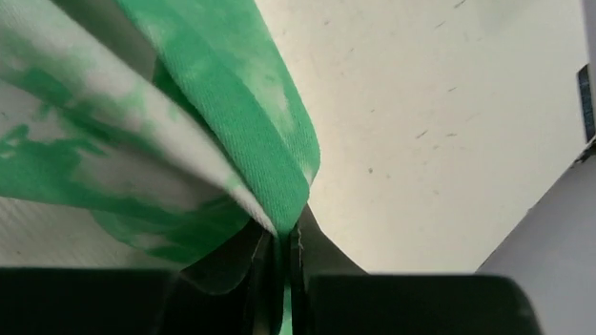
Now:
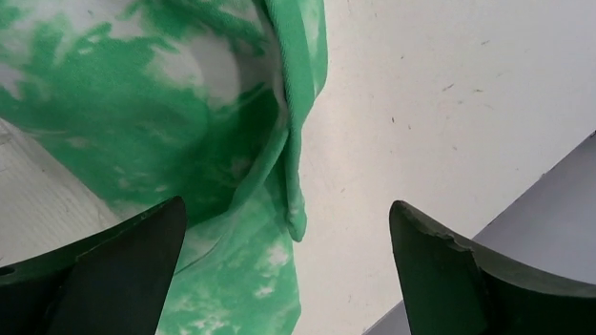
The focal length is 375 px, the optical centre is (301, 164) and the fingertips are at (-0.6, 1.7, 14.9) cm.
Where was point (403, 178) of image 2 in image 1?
[388, 225]
